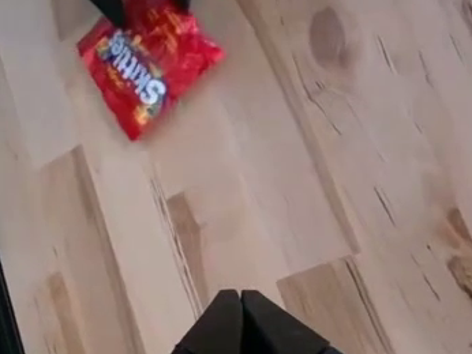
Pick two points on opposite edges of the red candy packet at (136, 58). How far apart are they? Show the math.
Actual span ≈ 6.7 cm
Edge pixels: (101, 91), (186, 13)
Apparent span = √((186 - 101)² + (91 - 13)²) = 115 px
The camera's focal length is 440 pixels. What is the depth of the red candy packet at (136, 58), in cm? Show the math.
Distance = focal length × actual span / apparent span = 440 × 6.7 / 115 = 25.6 cm
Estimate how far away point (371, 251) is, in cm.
20.4
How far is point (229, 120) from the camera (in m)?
0.23
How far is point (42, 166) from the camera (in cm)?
29.2
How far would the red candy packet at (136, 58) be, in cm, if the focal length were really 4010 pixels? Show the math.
Distance = focal length × actual span / apparent span = 4010 × 6.7 / 115 = 233.6 cm
